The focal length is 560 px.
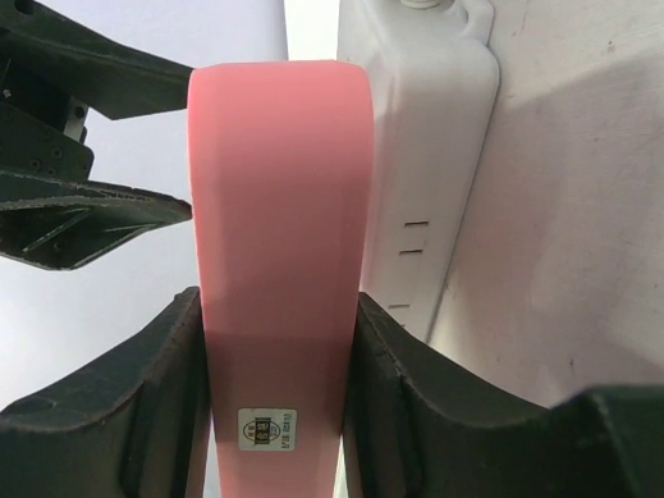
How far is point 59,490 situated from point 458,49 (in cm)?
13.9

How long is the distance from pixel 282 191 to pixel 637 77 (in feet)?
0.214

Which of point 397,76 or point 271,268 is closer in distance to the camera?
point 271,268

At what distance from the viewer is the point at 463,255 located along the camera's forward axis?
7.37 inches

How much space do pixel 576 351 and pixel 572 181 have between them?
0.037m

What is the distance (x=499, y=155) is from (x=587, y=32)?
0.046 meters

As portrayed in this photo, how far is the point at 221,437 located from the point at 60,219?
0.130 m

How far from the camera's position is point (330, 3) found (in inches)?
15.67

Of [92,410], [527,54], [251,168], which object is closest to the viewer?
[92,410]

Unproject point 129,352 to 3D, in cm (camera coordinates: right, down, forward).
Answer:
(-3.5, 1.8, 9.4)

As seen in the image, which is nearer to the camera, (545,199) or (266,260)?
(266,260)

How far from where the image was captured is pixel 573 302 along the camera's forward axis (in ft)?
0.411

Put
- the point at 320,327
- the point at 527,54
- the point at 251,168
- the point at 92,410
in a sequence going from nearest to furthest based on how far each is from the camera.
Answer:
the point at 92,410
the point at 251,168
the point at 320,327
the point at 527,54

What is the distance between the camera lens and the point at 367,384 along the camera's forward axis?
0.097 m

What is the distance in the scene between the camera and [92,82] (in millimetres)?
222

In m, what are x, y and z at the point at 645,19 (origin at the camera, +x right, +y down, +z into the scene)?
(0.053, -0.039, 0.096)

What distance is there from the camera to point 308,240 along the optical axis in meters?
0.102

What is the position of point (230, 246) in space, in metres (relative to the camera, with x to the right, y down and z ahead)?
(-0.019, -0.001, 0.102)

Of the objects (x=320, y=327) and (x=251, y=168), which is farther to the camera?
(x=320, y=327)

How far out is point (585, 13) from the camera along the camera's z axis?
112 mm

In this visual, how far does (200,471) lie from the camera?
0.370ft

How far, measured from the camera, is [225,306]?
0.110 m

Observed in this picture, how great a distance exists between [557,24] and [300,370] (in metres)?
0.093
